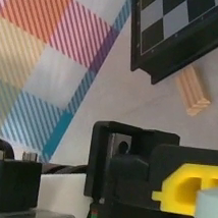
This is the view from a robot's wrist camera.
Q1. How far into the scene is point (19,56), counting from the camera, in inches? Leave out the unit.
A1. 27.1

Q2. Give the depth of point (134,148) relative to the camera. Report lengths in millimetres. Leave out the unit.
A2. 184

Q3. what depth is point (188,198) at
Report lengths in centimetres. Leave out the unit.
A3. 14.8

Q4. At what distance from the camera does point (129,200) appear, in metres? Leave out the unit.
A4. 0.157

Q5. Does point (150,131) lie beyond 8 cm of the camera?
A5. Yes.

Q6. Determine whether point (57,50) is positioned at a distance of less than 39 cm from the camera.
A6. No.

